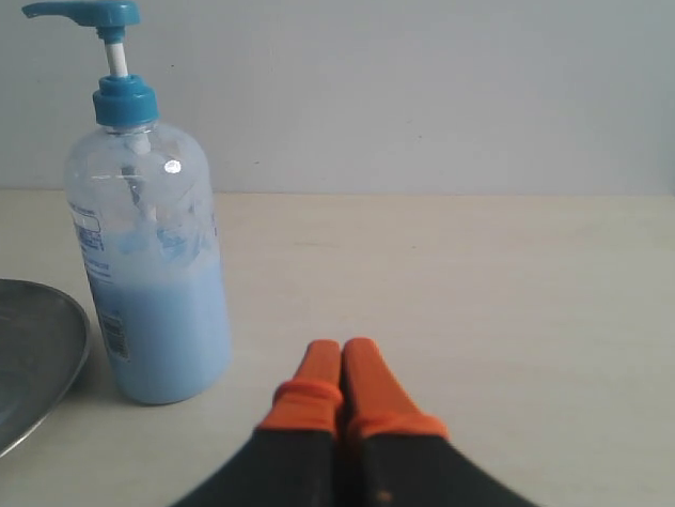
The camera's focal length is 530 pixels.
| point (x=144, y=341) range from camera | 35.0 centimeters |
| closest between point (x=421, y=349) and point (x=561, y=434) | Point (x=561, y=434) |
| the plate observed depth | 41.9 centimeters |
